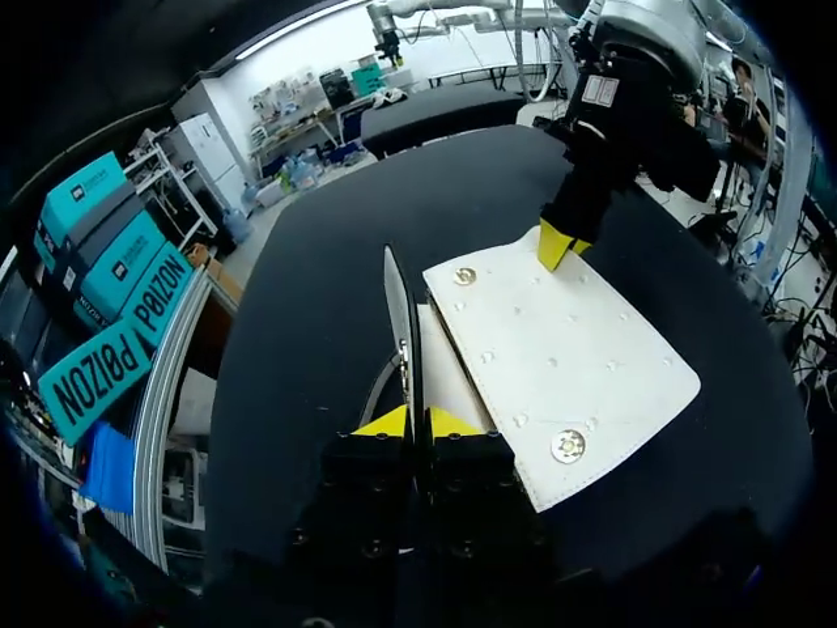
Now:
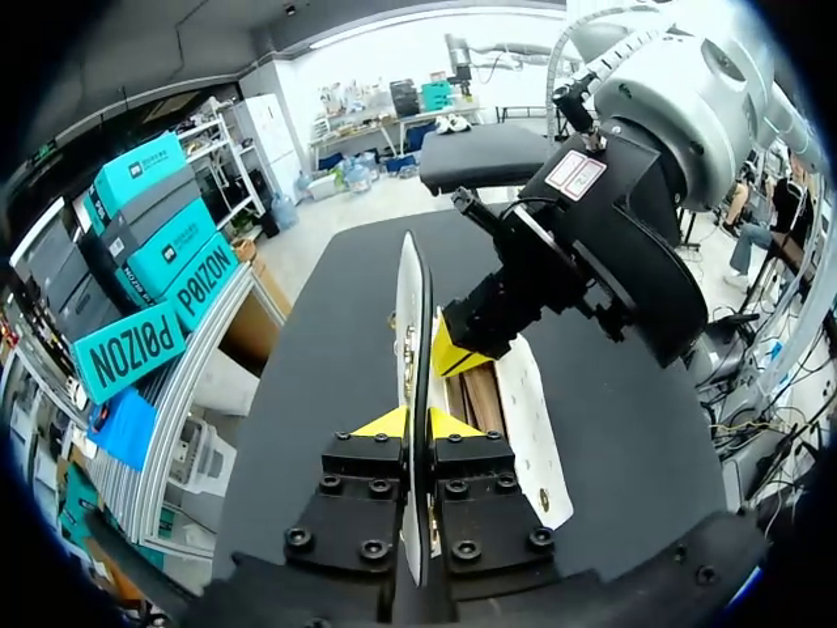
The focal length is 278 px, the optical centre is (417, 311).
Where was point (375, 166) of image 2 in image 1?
[319, 161]
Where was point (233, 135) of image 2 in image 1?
[173, 162]
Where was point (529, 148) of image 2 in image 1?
[470, 96]
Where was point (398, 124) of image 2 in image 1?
[334, 116]
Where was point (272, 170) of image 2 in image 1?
[218, 188]
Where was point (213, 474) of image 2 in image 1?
hidden
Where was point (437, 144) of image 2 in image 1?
[376, 115]
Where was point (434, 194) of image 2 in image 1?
[381, 158]
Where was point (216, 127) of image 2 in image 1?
[155, 157]
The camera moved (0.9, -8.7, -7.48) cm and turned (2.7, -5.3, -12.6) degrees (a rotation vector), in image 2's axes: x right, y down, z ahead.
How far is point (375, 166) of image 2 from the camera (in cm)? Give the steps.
Match in image 1: (319, 161)
Lens distortion: too large to triangulate
Depth by eye: about 381.6 cm
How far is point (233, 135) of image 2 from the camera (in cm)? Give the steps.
Match in image 1: (173, 162)
Lens distortion: too large to triangulate
Depth by eye: about 274.4 cm
